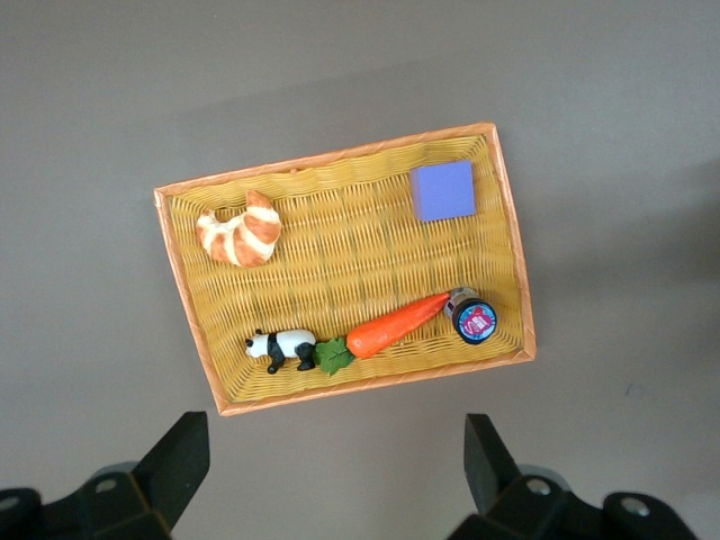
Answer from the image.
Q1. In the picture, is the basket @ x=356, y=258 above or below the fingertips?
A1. Above.

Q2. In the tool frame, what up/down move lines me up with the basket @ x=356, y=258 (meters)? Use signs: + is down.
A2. -0.048

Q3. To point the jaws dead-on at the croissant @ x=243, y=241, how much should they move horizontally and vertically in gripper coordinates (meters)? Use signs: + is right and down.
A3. [-0.131, -0.071]

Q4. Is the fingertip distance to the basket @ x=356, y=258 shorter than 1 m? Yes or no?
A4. Yes.

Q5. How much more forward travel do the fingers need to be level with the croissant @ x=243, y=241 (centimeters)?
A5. 35.3

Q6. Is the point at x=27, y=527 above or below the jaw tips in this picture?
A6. Below.

